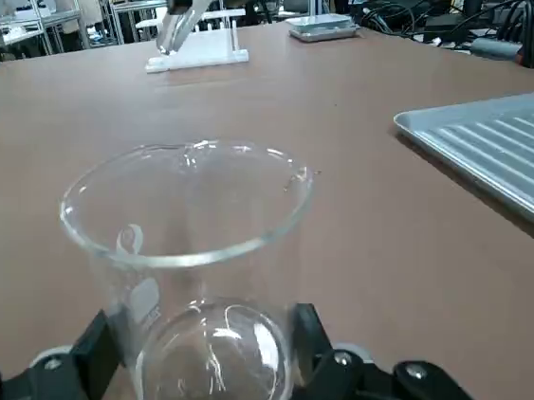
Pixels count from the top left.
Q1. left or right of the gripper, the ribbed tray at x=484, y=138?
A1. right

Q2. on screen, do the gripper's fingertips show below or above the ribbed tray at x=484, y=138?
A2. below

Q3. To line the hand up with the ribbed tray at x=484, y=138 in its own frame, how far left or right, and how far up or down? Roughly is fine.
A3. 24 centimeters right, then 7 centimeters up

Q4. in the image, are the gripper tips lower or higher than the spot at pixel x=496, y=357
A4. higher

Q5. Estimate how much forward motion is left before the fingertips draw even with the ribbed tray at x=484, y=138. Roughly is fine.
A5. around 19 centimeters

